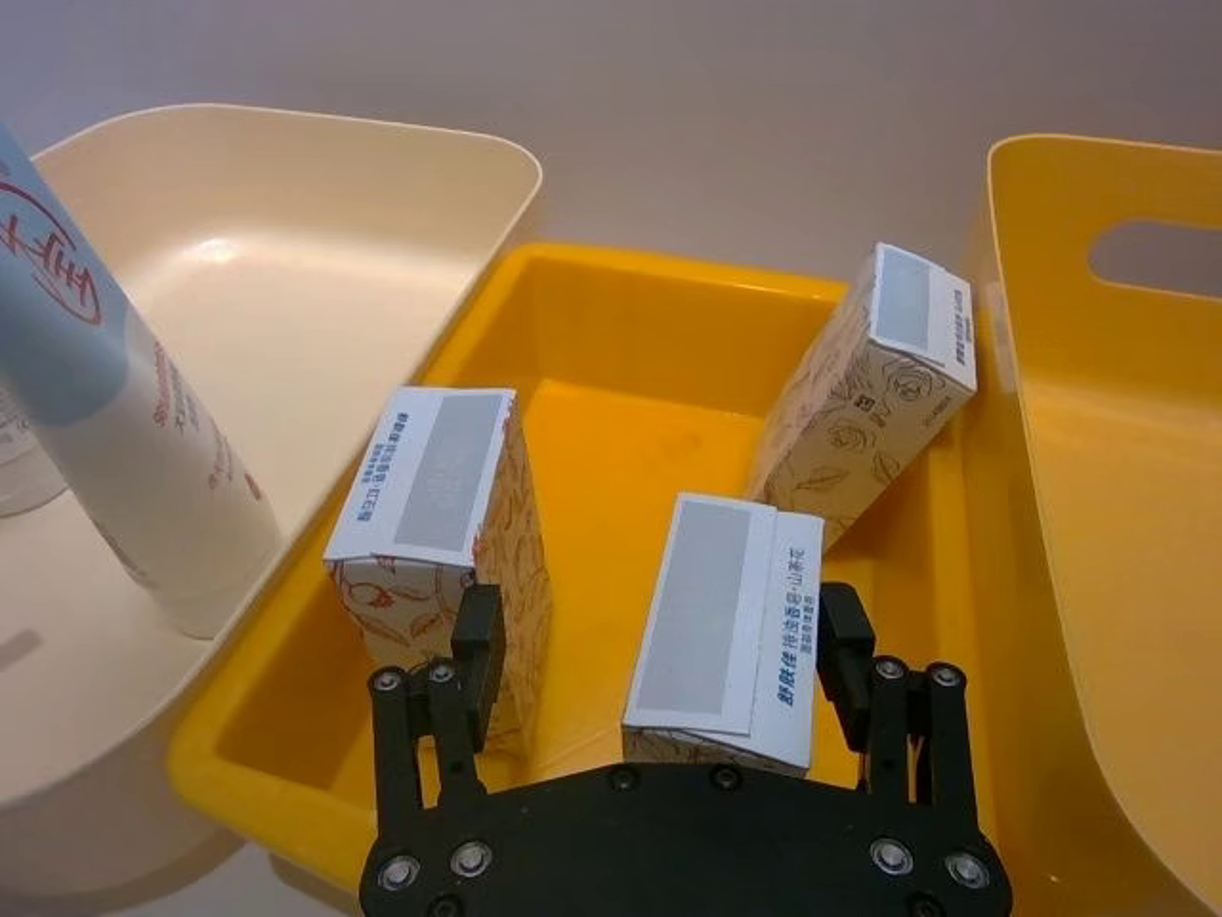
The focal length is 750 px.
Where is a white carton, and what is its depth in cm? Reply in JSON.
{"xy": [722, 682], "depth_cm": 14.4}
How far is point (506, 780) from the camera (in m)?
0.23
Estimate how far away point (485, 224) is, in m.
0.41
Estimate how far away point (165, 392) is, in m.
0.21
